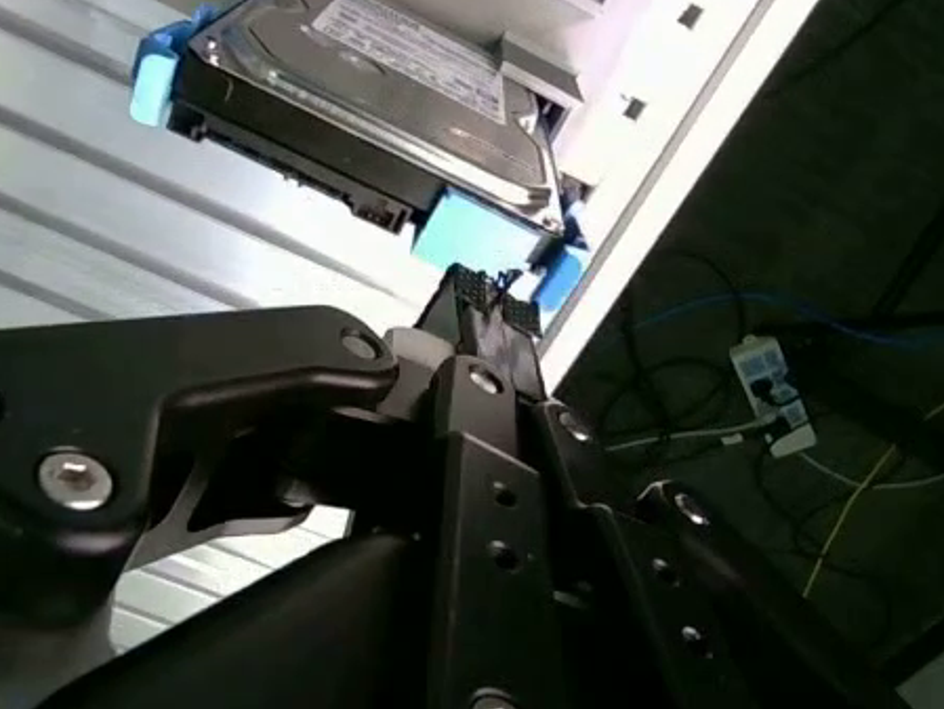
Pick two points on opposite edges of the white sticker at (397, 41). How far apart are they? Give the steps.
Physical size ≈ 6.1 cm
Endpoints: (328, 6), (504, 95)
Size in the image = √((504 - 328)² + (95 - 6)²) = 197 px
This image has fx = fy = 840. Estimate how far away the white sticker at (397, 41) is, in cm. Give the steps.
Distance from the camera = focal length × physical size / size in the image = 840 × 6.1 / 197 = 26.0 cm
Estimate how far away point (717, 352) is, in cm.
129.6
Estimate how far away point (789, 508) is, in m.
1.43
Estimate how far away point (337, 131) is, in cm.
19.4
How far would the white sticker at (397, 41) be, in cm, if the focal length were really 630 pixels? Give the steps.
Distance from the camera = focal length × physical size / size in the image = 630 × 6.1 / 197 = 19.5 cm
